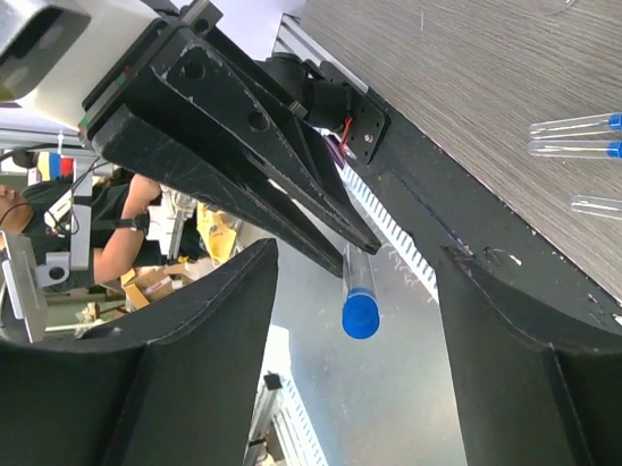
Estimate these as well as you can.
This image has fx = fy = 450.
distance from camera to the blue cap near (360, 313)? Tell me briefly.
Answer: From the viewpoint of this photo, the blue cap near (360, 313) is 14.7 cm away.
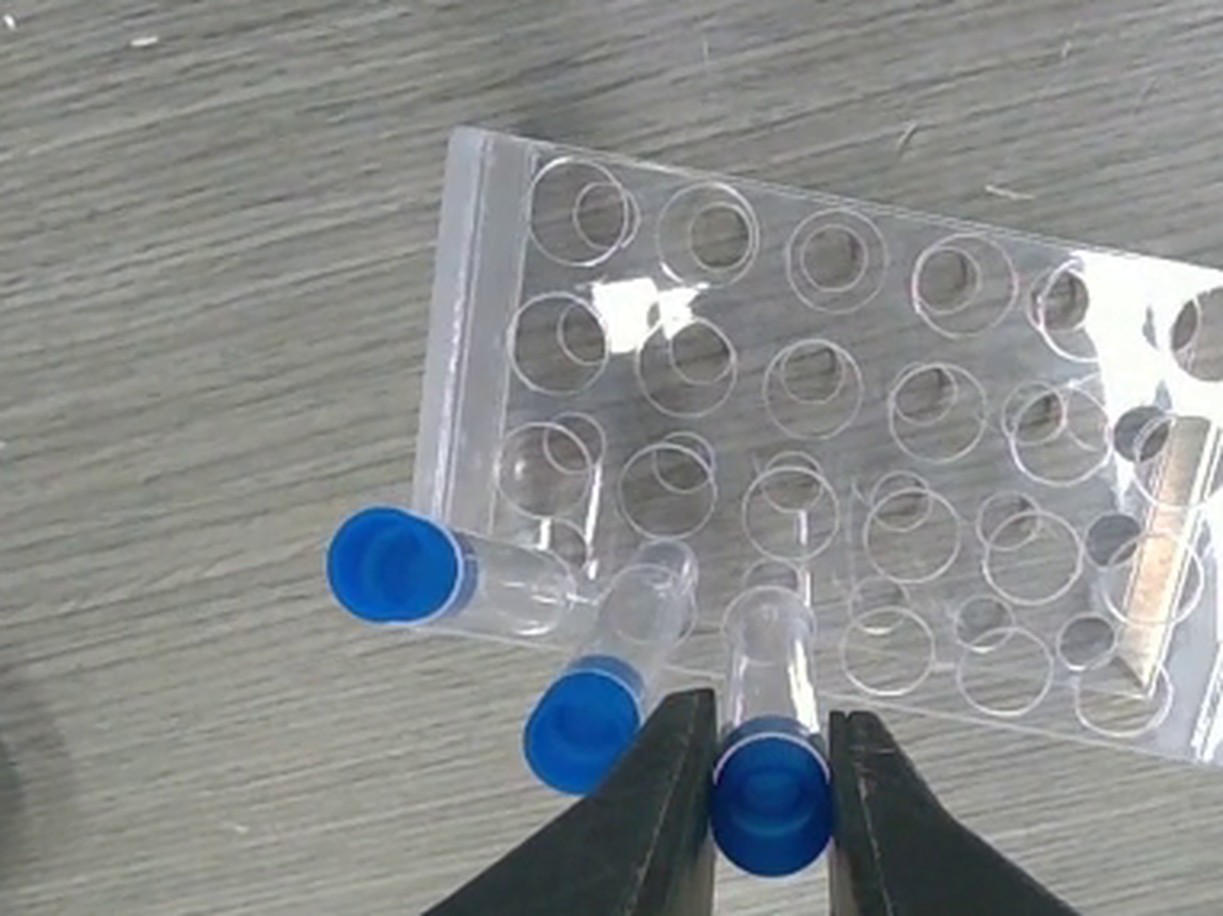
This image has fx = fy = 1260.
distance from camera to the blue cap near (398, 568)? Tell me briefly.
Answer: From the viewpoint of this photo, the blue cap near (398, 568) is 14.0 cm away.
